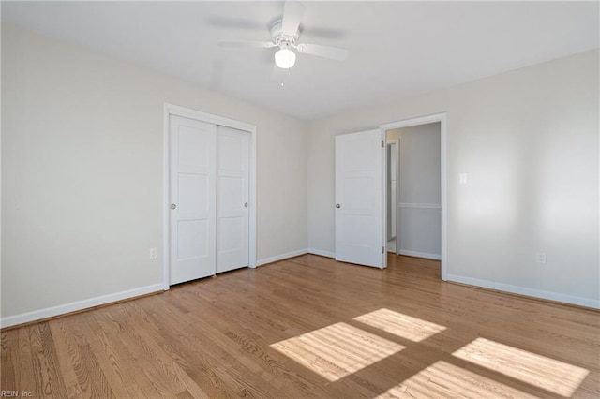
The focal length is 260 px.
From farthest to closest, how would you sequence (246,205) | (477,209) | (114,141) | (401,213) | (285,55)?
(401,213) → (246,205) → (477,209) → (114,141) → (285,55)

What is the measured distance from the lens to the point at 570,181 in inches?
105

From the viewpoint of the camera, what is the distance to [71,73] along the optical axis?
247 cm

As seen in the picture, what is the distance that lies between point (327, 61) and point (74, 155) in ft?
8.76

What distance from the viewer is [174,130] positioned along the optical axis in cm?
321

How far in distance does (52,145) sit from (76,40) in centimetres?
101

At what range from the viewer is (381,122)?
4.08 meters

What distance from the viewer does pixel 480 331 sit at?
2.13m

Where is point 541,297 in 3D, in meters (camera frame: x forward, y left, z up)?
(2.80, -2.60, -1.05)

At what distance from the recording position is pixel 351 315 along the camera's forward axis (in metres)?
2.45

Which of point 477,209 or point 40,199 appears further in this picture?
point 477,209

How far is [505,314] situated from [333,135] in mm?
3462

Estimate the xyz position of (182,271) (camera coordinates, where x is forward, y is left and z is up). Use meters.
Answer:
(3.28, 1.48, -0.90)

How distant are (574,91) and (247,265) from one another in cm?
446

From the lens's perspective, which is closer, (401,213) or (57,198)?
(57,198)

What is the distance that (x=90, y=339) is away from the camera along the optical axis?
2025mm

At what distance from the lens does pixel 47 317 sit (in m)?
2.33

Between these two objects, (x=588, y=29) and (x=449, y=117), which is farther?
(x=449, y=117)

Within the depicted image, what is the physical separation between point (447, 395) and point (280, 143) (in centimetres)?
391

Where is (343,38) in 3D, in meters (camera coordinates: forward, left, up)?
(2.38, -0.40, 1.47)

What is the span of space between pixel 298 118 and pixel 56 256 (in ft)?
12.8

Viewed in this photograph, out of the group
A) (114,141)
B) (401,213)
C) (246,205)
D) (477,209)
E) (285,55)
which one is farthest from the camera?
(401,213)

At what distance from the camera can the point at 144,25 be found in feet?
7.28
